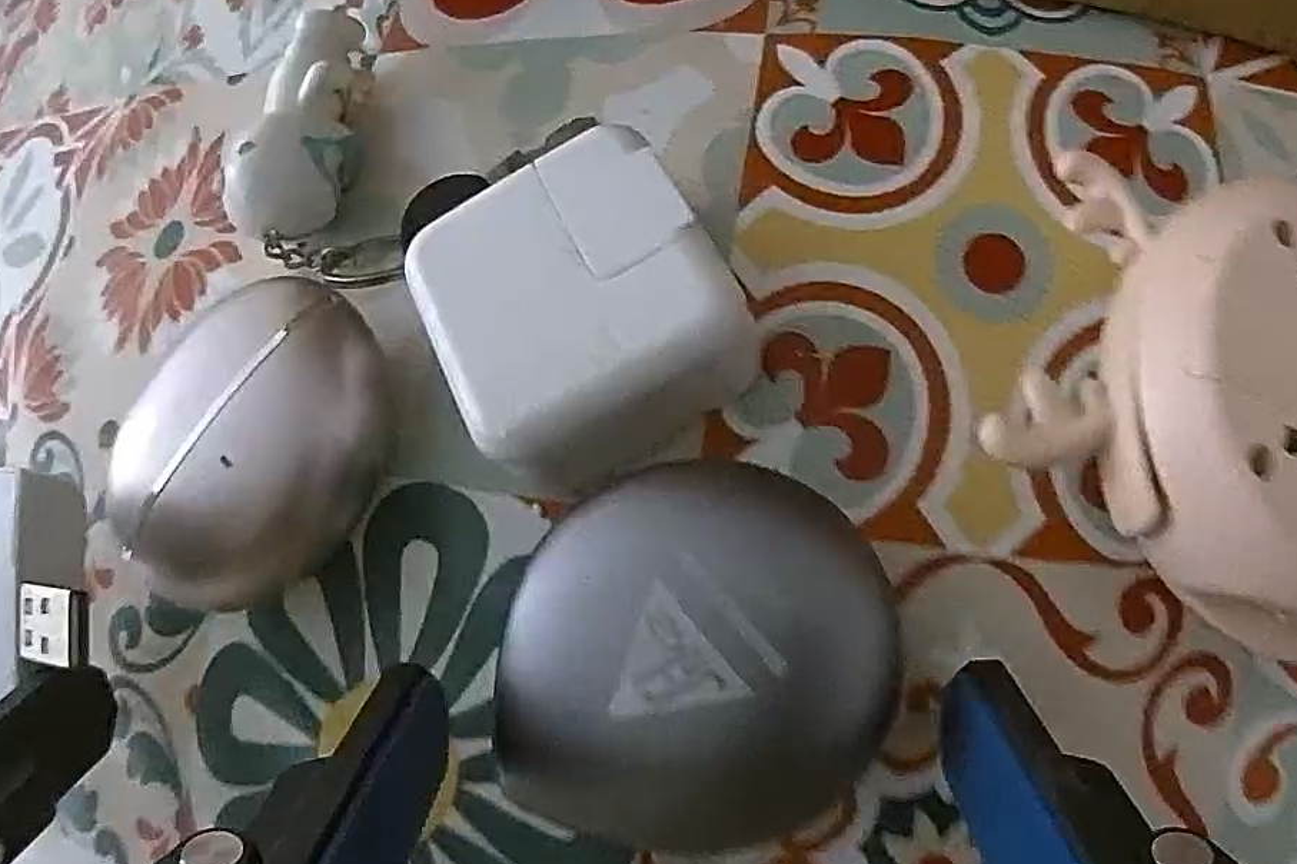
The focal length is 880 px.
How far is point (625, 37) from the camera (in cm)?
16.9
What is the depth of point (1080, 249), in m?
0.139
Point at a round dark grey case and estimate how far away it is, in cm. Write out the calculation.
Position in the image: (697, 675)
Endpoints: (502, 649), (898, 662)
Size in pixels = sqrt((898 - 502)**2 + (662 - 649)**2) = 396 px
Physical size ~ 5.1 cm
Distance from the camera = focal length * physical size / size in pixels = 880 * 5.1 / 396 = 11.3 cm
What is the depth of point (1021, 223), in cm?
14.2
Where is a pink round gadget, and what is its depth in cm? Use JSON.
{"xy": [1286, 424], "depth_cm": 9.1}
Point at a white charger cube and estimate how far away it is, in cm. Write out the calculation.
Position in the image: (587, 321)
Endpoints: (451, 389), (709, 237)
Size in pixels = sqrt((709 - 451)**2 + (389 - 237)**2) = 299 px
Physical size ~ 4.3 cm
Distance from the camera = focal length * physical size / size in pixels = 880 * 4.3 / 299 = 12.7 cm
